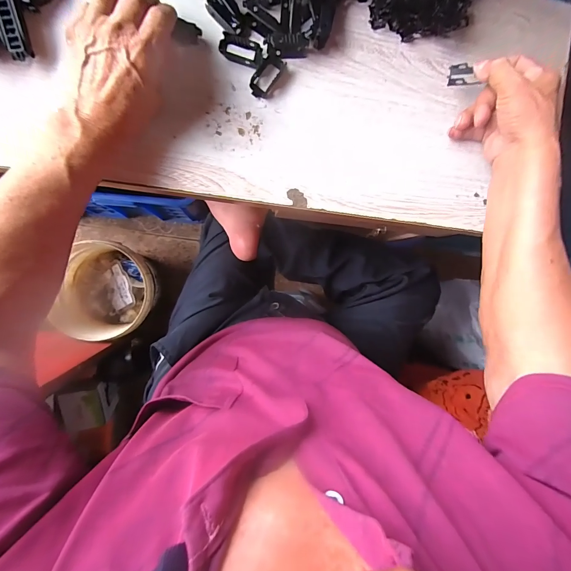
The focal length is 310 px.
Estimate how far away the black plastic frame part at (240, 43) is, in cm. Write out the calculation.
Opposite edges: (219, 43), (262, 58)
Real size ≈ 5.1 cm
Apparent size = √((262 − 219)² + (58 − 43)²) = 46 px
Depth = focal length × real size ÷ apparent size = 310 × 5.1 ÷ 46 = 34.4 cm
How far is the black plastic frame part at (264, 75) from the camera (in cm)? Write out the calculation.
Opposite edges: (278, 57), (253, 95)
Real size ≈ 5.2 cm
Apparent size = √((278 − 253)² + (95 − 57)²) = 45 px
Depth = focal length × real size ÷ apparent size = 310 × 5.2 ÷ 45 = 35.8 cm
